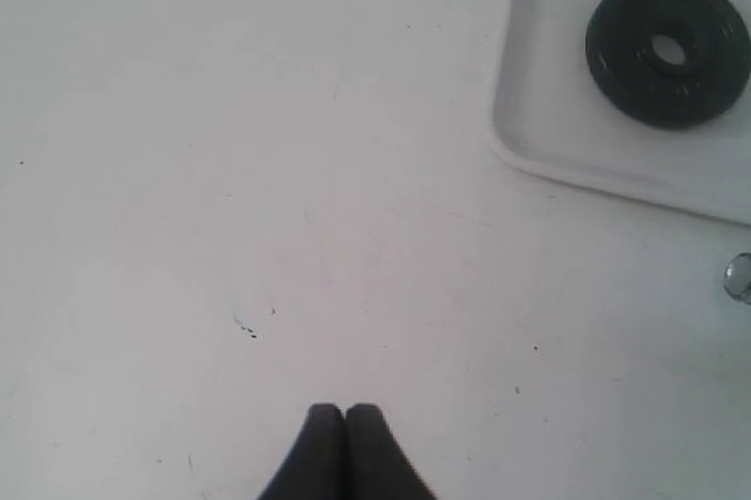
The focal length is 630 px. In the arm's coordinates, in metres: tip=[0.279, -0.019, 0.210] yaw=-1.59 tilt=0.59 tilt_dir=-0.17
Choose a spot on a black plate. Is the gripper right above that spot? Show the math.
Black plate: at (667, 56)
Where the gripper would land: (297, 437)
Gap right in the image ≈ 0.212 m
Gap up in the image ≈ 0.216 m
Image right, in the arm's axes = (cos(yaw), sin(yaw)) = (cos(-1.59), sin(-1.59)) = (-0.019, -1.000)
Image up, in the arm's axes = (-sin(yaw), cos(yaw)) = (1.000, -0.019)
Move = gap right × image right + gap up × image up = 0.212 × (-0.019, -1.000) + 0.216 × (1.000, -0.019) = (0.212, -0.216) m
Goal = tip + move = (0.279, -0.019) + (0.212, -0.216) = (0.491, -0.235) m
Distance to move = √(0.212² + (-0.216)²) = 0.303 m
Lined up (within 0.02 m)? 0.303 ≥ 0.02, so no
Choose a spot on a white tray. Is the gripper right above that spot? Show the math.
White tray: at (570, 116)
Where the gripper would land: (297, 437)
Gap right in the image ≈ 0.156 m
Gap up in the image ≈ 0.181 m
Image right, in the arm's axes = (cos(yaw), sin(yaw)) = (cos(-1.59), sin(-1.59)) = (-0.019, -1.000)
Image up, in the arm's axes = (-sin(yaw), cos(yaw)) = (1.000, -0.019)
Move = gap right × image right + gap up × image up = 0.156 × (-0.019, -1.000) + 0.181 × (1.000, -0.019) = (0.178, -0.159) m
Goal = tip + move = (0.279, -0.019) + (0.178, -0.159) = (0.457, -0.178) m
Distance to move = √(0.178² + (-0.159)²) = 0.239 m
Lined up (within 0.02 m)? 0.239 ≥ 0.02, so no
